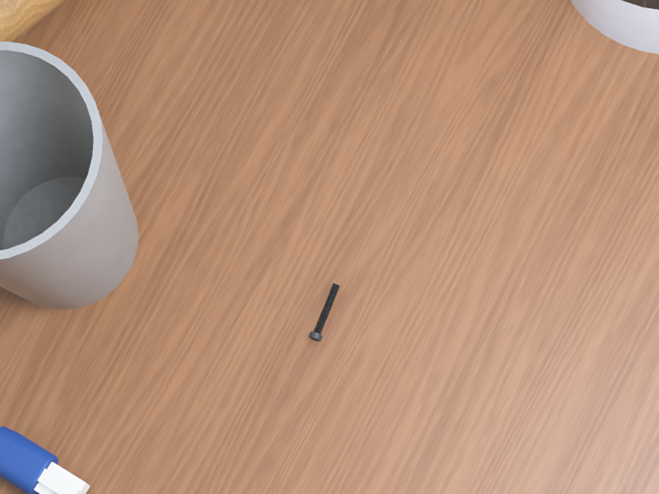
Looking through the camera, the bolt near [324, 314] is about 73.6 centimeters away.
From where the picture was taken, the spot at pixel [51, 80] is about 68.9 centimeters away.
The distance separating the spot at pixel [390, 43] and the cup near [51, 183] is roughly 13.7 centimeters.
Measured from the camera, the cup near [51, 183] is 76.6 centimeters away.
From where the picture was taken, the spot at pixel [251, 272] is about 74.8 centimeters away.
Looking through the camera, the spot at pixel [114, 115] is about 77.4 centimeters away.
